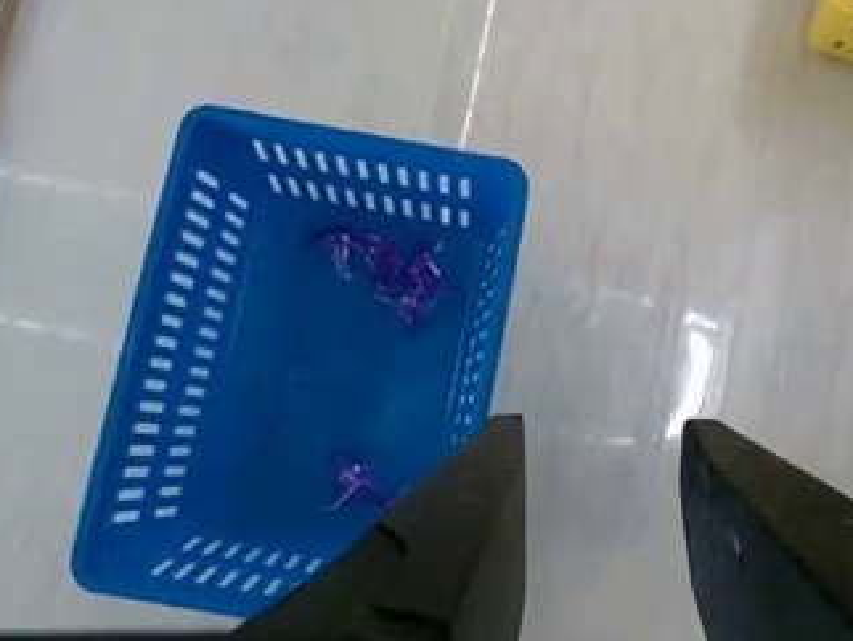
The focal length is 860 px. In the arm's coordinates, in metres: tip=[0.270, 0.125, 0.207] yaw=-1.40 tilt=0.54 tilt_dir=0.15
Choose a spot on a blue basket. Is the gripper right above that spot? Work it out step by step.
Blue basket: at (298, 361)
Going straight down, the gripper lands at: (553, 466)
Offset right in the picture ≈ -0.095 m
Offset up in the picture ≈ 0.039 m
Picture right, in the arm's axes = (cos(yaw), sin(yaw)) = (cos(-1.40), sin(-1.40)) = (0.170, -0.985)
Picture up, in the arm's axes = (-sin(yaw), cos(yaw)) = (0.985, 0.170)
Move = offset right · picture right + offset up · picture up = -0.095 · (0.170, -0.985) + 0.039 · (0.985, 0.170) = (0.022, 0.100) m
Goal = tip + move = (0.270, 0.125) + (0.022, 0.100) = (0.292, 0.225) m
Length of the move = √(0.022² + 0.100²) = 0.102 m
Lined up (within 0.02 m)? 0.102 ≥ 0.02, so no
